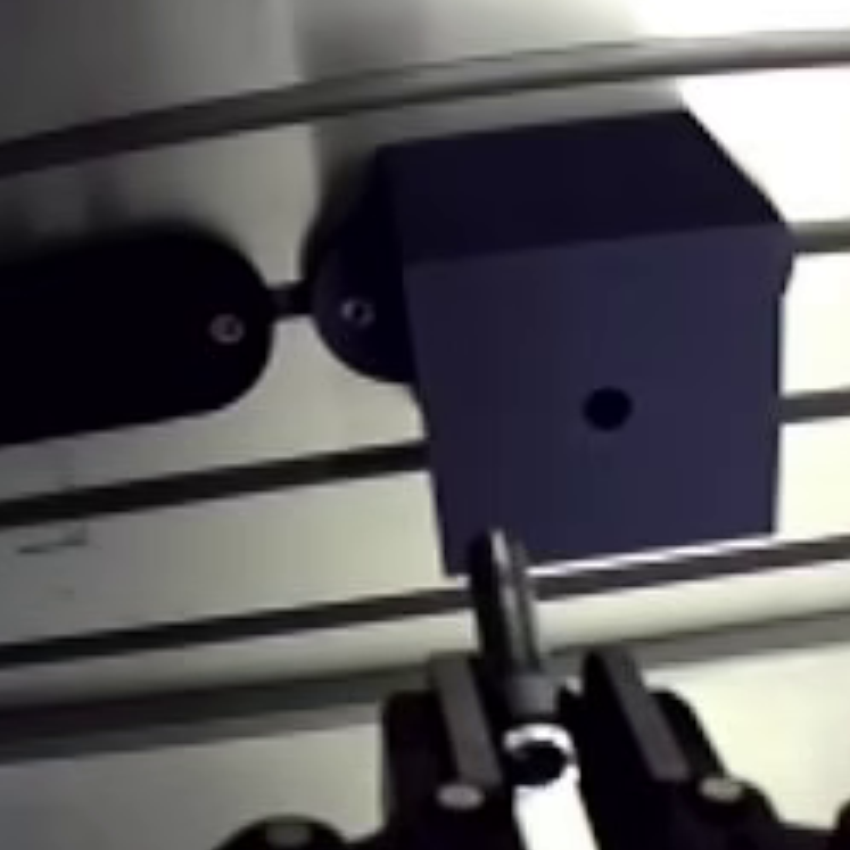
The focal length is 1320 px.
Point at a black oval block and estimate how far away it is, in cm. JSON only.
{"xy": [90, 339], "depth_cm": 31.0}
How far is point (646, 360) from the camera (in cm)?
24.9
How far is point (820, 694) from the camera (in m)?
0.384
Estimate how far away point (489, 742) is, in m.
0.150
